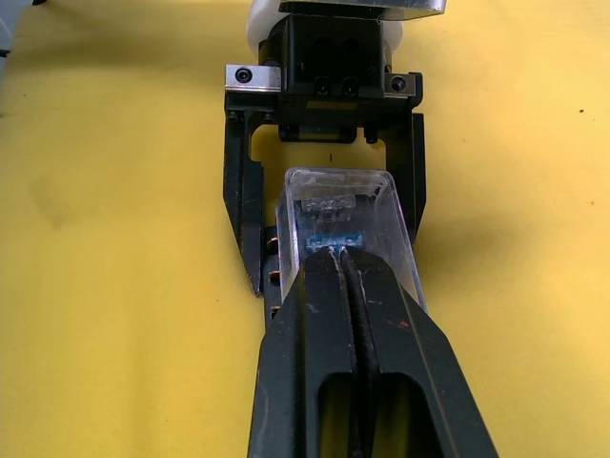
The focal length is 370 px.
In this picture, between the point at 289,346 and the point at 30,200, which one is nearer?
the point at 289,346

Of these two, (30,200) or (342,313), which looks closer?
(342,313)

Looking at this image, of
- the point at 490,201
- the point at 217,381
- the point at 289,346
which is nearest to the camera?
the point at 289,346

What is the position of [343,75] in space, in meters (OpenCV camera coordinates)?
(0.014, -0.055, 0.138)

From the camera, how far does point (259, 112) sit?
0.148 metres

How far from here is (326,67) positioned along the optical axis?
137mm

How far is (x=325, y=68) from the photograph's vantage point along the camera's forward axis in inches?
5.38

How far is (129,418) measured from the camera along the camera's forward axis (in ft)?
0.386

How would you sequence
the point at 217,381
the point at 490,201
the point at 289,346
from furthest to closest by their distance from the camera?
1. the point at 490,201
2. the point at 217,381
3. the point at 289,346

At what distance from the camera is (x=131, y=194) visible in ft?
0.530

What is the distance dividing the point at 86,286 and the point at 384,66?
14.1cm

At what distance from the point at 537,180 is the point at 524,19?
13.9cm

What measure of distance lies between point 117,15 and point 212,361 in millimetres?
212

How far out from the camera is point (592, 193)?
0.617 feet

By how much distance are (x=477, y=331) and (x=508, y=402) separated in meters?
0.026

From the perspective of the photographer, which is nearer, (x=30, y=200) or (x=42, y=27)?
(x=30, y=200)

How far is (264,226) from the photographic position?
0.150 metres

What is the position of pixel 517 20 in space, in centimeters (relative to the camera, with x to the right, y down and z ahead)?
(14.5, -13.9, 25.2)

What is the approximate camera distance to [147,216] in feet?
0.514

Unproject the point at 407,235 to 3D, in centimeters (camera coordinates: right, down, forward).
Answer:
(3.7, 0.4, 13.6)

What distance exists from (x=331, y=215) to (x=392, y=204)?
0.024 metres

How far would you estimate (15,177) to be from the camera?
16.1 cm

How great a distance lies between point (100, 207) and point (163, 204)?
0.026 m
